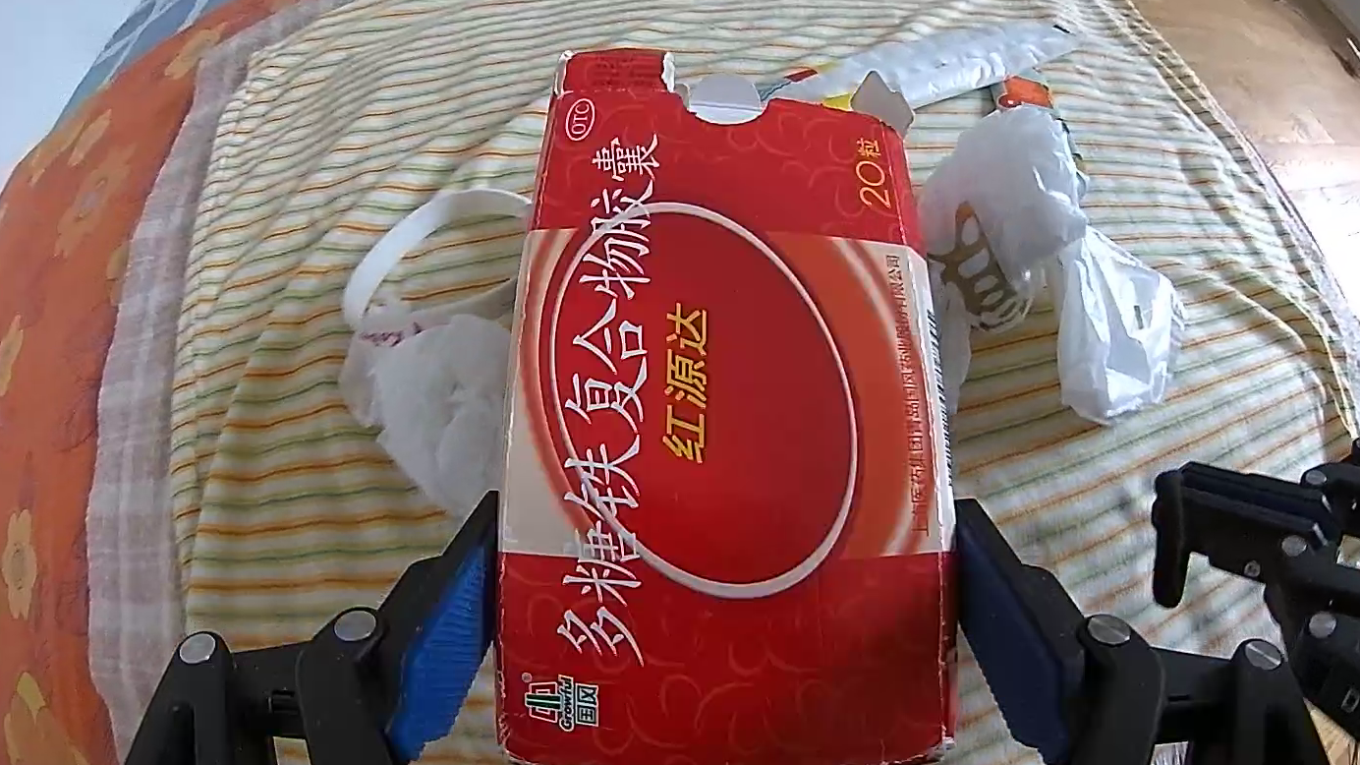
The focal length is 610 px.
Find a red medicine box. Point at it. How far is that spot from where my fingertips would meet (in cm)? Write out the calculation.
Where the fingertips would meet: pixel (724, 501), depth ≈ 13.1 cm
Red medicine box: pixel (722, 410), depth ≈ 10.2 cm
Forward = object depth − fingertip depth = 10.2 − 13.1 = -2.9 cm
Right of the fingertips ≈ 0.0 cm
Down from the fingertips ≈ -2.3 cm
Straight-line distance = √(forward² + right² + down²) = √((-2.9)² + 0.0² + (-2.3)²) = 3.7 cm
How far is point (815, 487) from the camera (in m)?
0.098
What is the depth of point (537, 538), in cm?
9.2
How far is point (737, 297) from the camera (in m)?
0.109
